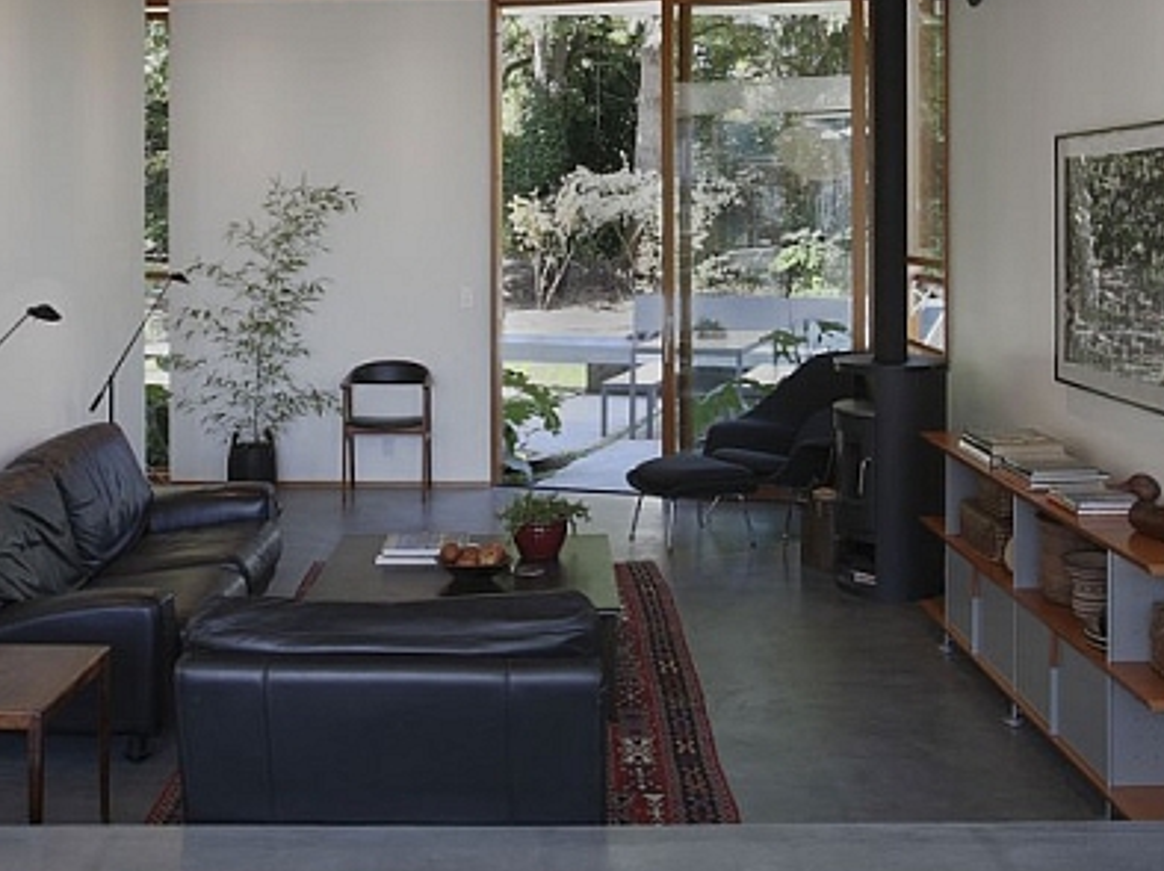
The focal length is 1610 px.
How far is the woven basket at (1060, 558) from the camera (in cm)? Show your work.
Edges: (1059, 522), (1059, 606)
Actual size ≈ 26.3 cm
Size in pixels = 606 - 522 = 84 px
Depth = focal length * actual size / size in pixels = 1610 * 26.3 / 84 = 504.1 cm
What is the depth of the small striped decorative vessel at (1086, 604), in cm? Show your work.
Edges: (1091, 545), (1091, 643)
Actual size ≈ 28.2 cm
Size in pixels = 643 - 545 = 98 px
Depth = focal length * actual size / size in pixels = 1610 * 28.2 / 98 = 463.3 cm
